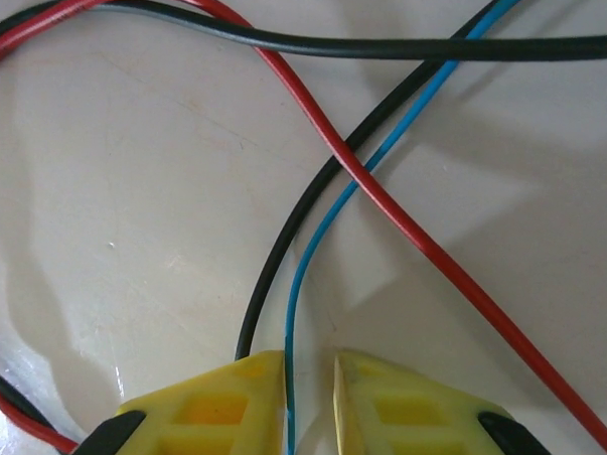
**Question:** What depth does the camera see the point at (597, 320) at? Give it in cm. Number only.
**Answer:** 7.7

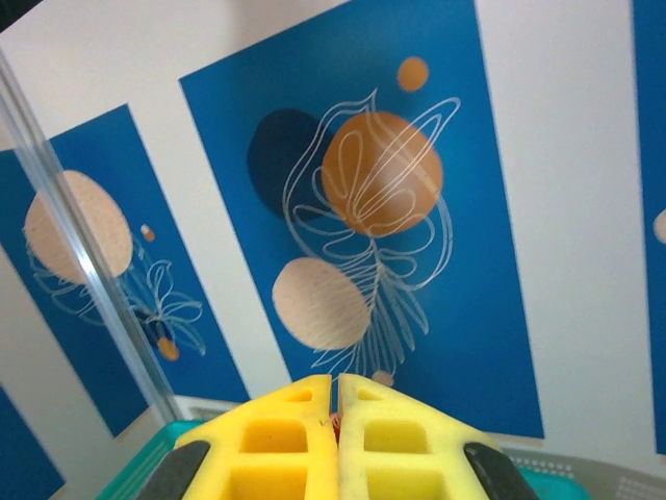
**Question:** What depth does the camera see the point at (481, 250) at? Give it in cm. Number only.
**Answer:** 50.4

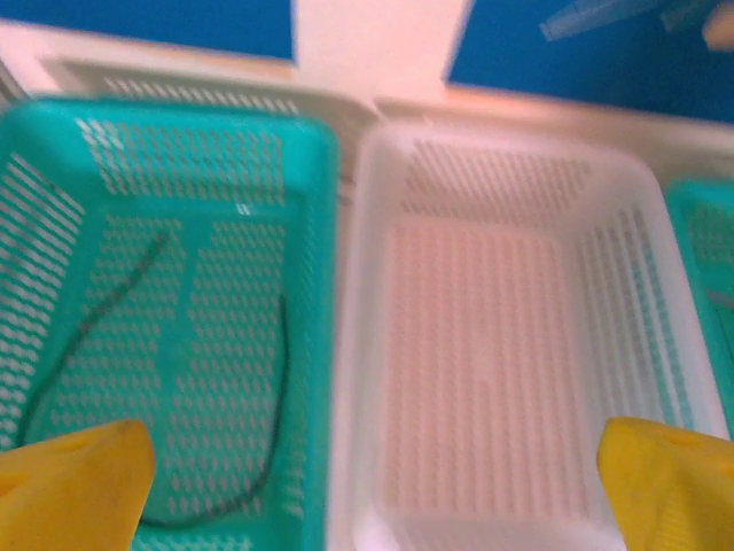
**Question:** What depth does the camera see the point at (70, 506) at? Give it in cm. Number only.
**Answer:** 7.1

